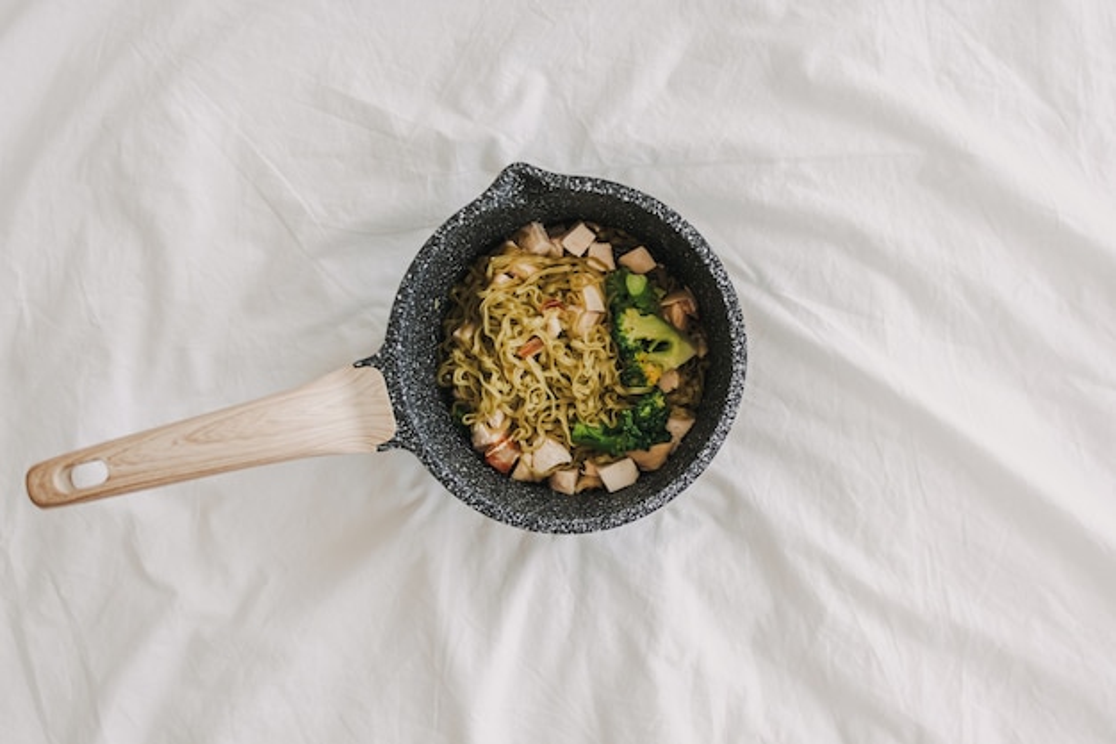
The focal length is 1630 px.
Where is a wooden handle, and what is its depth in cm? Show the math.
Position in the image: (227, 441)
Opposite edges: (27, 487), (387, 402)
Span in the image = sqrt((387 - 27)^2 + (487 - 402)^2) = 370 px
Actual span ≈ 17.0 cm
Depth = focal length * actual span / span in the image = 1630 * 17.0 / 370 = 74.9 cm
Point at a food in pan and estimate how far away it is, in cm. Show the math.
Position in the image: (571, 357)
Opposite edges: (500, 247), (649, 468)
Span in the image = sqrt((649 - 500)^2 + (468 - 247)^2) = 267 px
Actual span ≈ 13.7 cm
Depth = focal length * actual span / span in the image = 1630 * 13.7 / 267 = 83.6 cm
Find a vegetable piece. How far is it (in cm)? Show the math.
Position in the image: (628, 427)
Opposite edges: (574, 443), (669, 413)
Span in the image = sqrt((669 - 574)^2 + (443 - 413)^2) = 100 px
Actual span ≈ 5.1 cm
Depth = focal length * actual span / span in the image = 1630 * 5.1 / 100 = 83.1 cm
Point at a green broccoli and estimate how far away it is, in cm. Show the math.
Position in the image: (642, 330)
Opposite edges: (621, 268), (658, 379)
Span in the image = sqrt((658 - 621)^2 + (379 - 268)^2) = 117 px
Actual span ≈ 5.9 cm
Depth = focal length * actual span / span in the image = 1630 * 5.9 / 117 = 82.2 cm
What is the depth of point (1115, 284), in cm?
84.7
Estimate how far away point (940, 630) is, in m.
0.846
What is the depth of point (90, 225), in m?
0.873
